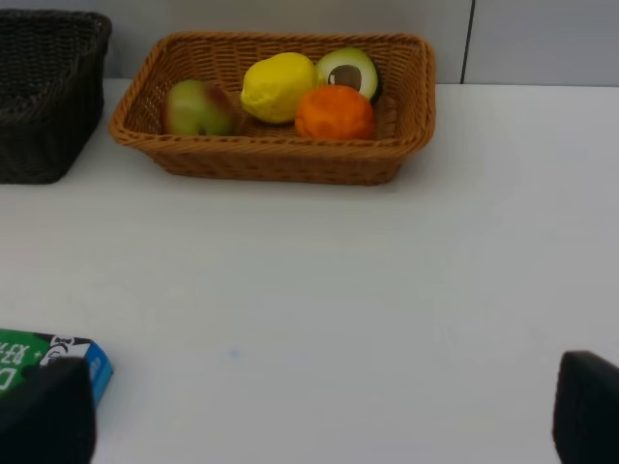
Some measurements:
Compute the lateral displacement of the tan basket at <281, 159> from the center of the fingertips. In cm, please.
3 centimeters to the left
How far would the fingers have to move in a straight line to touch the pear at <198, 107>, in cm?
45 centimeters
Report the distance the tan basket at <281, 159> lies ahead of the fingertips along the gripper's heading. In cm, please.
41 centimeters
